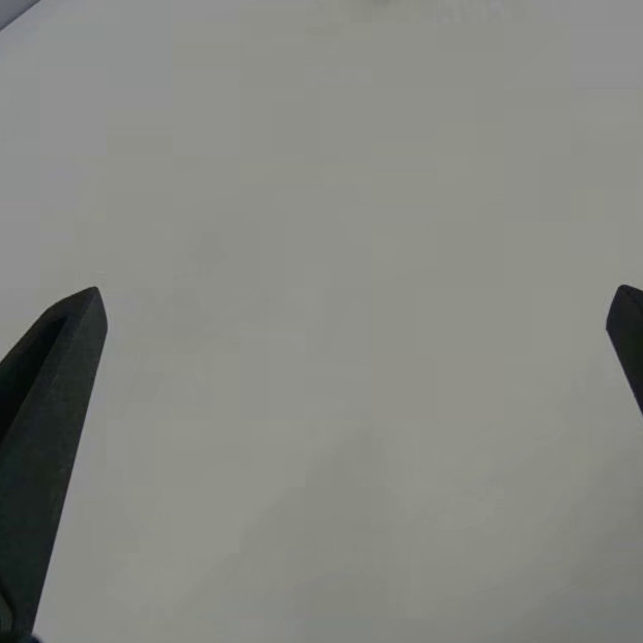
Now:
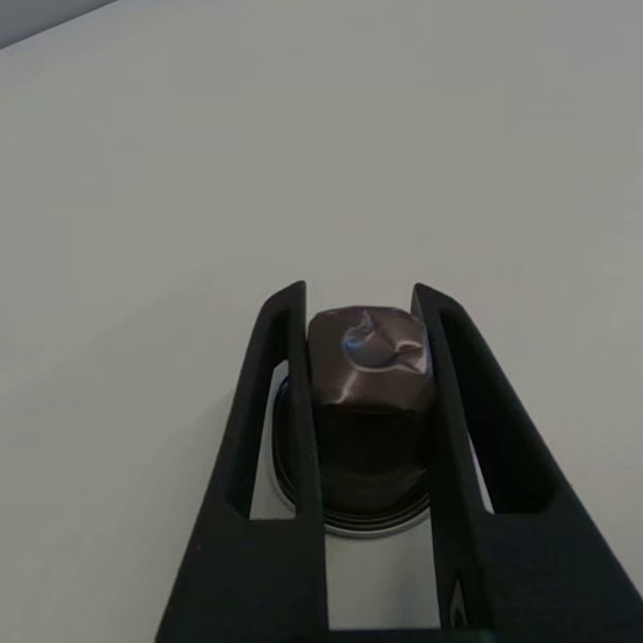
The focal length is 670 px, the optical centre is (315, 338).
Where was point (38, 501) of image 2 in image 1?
[285, 30]
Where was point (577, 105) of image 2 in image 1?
out of view
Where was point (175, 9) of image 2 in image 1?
out of view
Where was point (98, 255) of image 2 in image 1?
out of view
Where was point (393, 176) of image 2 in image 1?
out of view
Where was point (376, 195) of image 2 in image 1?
out of view
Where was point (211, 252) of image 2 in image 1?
out of view
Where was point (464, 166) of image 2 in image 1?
out of view
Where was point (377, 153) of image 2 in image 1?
out of view
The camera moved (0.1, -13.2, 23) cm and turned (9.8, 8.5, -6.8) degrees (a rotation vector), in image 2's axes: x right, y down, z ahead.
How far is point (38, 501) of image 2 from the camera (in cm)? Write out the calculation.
Same point in image 1: (285, 30)
Lens distortion: small
Without the rotation = (285, 30) rotated by (-9.8, -8.5, 6.8) degrees = (218, 150)
Parallax in y = 150 - 501 = -351 px
Pixels from centre = 150 - 338 = -188 px
Depth = (focal length · move down - pixels from centre · move ahead) / parallax = (670 · (-13.2) - (-188) · 23) / (-351) = (-8844 - (-4324)) / (-351) = -4520 / (-351) = 12.9 cm
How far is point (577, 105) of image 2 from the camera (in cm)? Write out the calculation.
Same point in image 1: out of view, so can't triangulate
Depth by eye ≈ 19.1 cm
